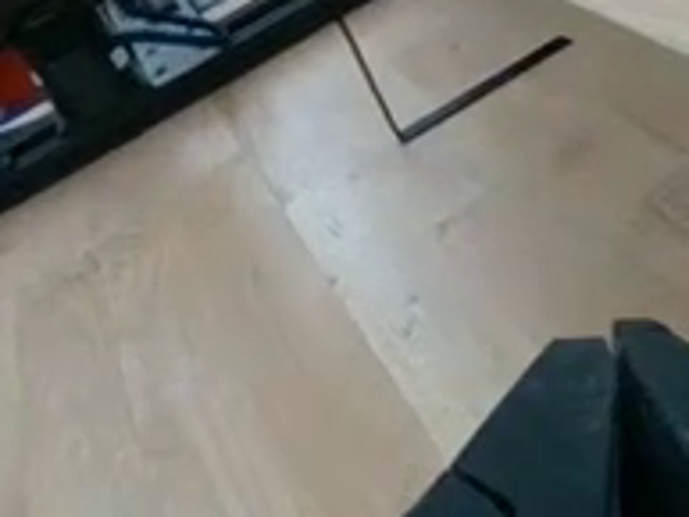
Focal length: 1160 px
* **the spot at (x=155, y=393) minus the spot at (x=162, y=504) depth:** 6.4 cm
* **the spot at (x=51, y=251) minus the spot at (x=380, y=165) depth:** 11.3 cm
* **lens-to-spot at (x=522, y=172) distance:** 47.6 cm
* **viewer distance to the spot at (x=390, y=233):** 48.8 cm
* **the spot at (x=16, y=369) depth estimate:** 55.8 cm
